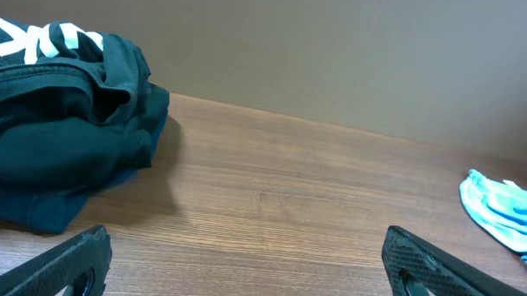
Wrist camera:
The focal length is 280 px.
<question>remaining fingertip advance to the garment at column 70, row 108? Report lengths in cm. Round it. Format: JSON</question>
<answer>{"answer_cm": 19}</answer>
